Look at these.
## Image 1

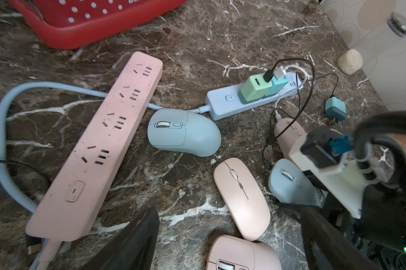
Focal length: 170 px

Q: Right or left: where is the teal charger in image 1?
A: Right.
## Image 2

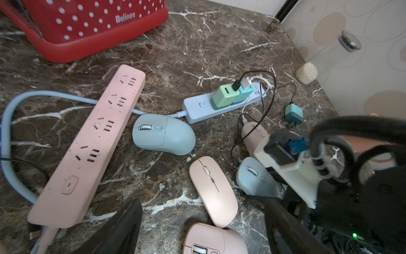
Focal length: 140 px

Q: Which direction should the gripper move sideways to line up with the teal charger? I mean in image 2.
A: Right.
